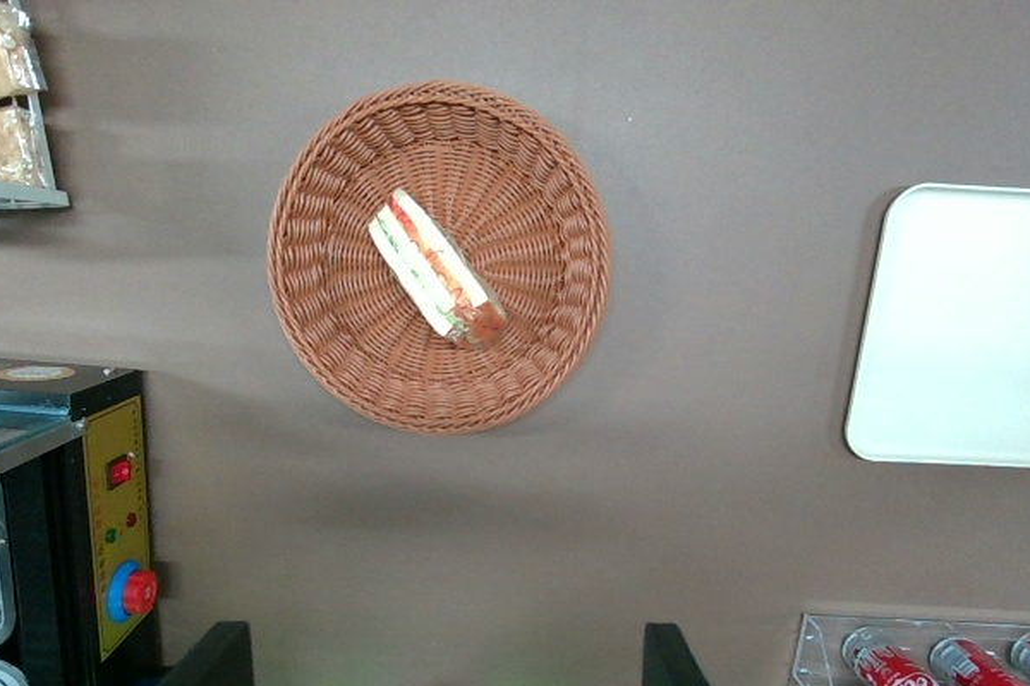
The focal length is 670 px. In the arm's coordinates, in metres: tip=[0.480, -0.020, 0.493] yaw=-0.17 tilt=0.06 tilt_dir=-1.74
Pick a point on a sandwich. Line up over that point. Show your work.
Sandwich: at (436, 268)
Where the gripper would land: (486, 360)
Error right in the picture ~ -0.035 m
Error up in the picture ~ 0.086 m
Picture right, in the arm's axes = (cos(yaw), sin(yaw)) = (cos(-0.17), sin(-0.17)) = (0.986, -0.169)
Picture up, in the arm's axes = (-sin(yaw), cos(yaw)) = (0.169, 0.986)
Move = error right * picture right + error up * picture up = -0.035 * (0.986, -0.169) + 0.086 * (0.169, 0.986) = (-0.020, 0.091) m
Target = tip + move = (0.480, -0.020) + (-0.020, 0.091) = (0.460, 0.071) m
Length of the move = sqrt((-0.020)**2 + 0.091**2) = 0.093 m
Lined up before the move (within 0.02 m)? 0.093 >= 0.02, so no
